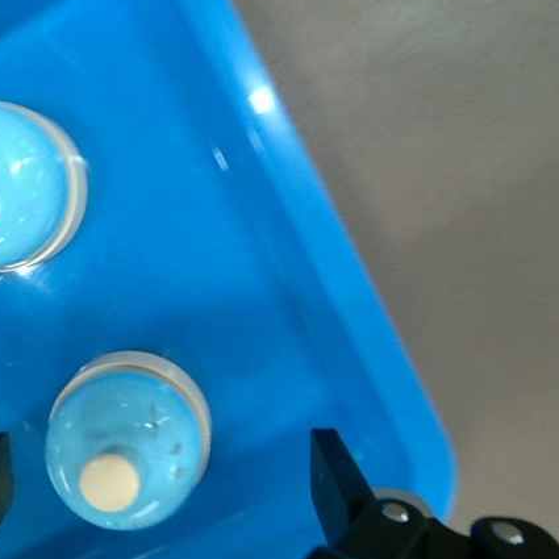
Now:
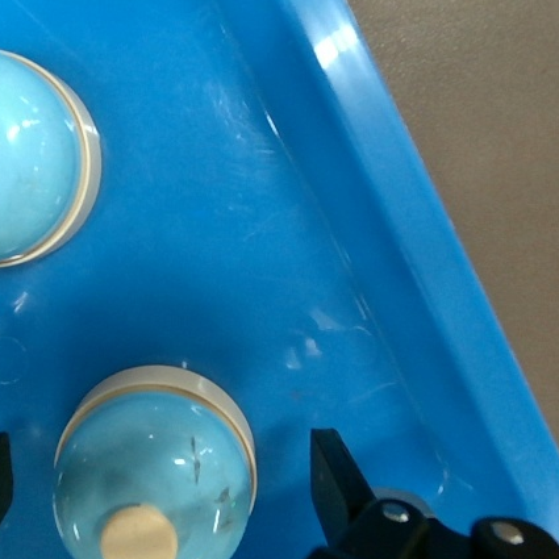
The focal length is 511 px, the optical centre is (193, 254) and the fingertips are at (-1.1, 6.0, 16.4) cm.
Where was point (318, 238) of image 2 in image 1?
[258, 251]
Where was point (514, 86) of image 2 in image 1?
[413, 129]
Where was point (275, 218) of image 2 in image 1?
[224, 235]
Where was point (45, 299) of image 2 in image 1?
[43, 297]
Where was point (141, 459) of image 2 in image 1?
[113, 422]
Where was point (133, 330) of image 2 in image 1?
[113, 322]
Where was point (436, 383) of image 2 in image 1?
[346, 365]
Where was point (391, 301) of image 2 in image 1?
[311, 302]
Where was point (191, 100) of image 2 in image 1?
[159, 140]
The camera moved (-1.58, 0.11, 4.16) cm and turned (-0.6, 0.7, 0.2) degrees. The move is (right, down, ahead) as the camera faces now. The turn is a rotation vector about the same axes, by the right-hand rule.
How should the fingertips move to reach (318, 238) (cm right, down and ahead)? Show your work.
Match in image 1: (258, 251)
Lens distortion: small
Without the rotation = (258, 251) rotated by (0.6, -0.7, -0.2) degrees = (252, 245)
Parallax in x = 252 − 318 = -66 px
Pixels from centre = 252 − 193 = 59 px
Depth = (focal length × move right − pixels from centre × move ahead) / parallax = (511 × (-1.58) − 59 × 4.16) / (-66) = (-807.38 − 245.44) / (-66) = -1052.82 / (-66) = 16.0 cm
Right of the camera = (x − centre x) × depth / focal length = (318 − 193) × 16.0 / 511 = 3.9 cm
Down from the camera = (y − centre y) × depth / focal length = (238 − 254) × 16.0 / 511 = -0.5 cm
Offset = (right, down, depth) − fingertips = (3.9, -0.5, 16.0) − (-1.1, 6.0, 16.4) = (5.0, -6.5, -0.4) cm
Between the fingers? no
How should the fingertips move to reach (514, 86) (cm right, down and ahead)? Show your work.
Match in image 1: (413, 129)
Lens distortion: small
Without the rotation = (413, 129) rotated by (0.6, -0.7, -0.2) degrees = (406, 123)
Parallax in x = 406 − 514 = -108 px
Pixels from centre = 406 − 193 = 213 px
Depth = (focal length × move right − pixels from centre × move ahead) / parallax = (511 × (-1.58) − 213 × 4.16) / (-108) = (-807.38 − 886.08) / (-108) = -1693.46 / (-108) = 15.7 cm
Right of the camera = (x − centre x) × depth / focal length = (514 − 193) × 15.7 / 511 = 9.9 cm
Down from the camera = (y − centre y) × depth / focal length = (86 − 254) × 15.7 / 511 = -5.2 cm
Offset = (right, down, depth) − fingertips = (9.9, -5.2, 15.7) − (-1.1, 6.0, 16.4) = (11.0, -11.2, -0.7) cm
Between the fingers? no
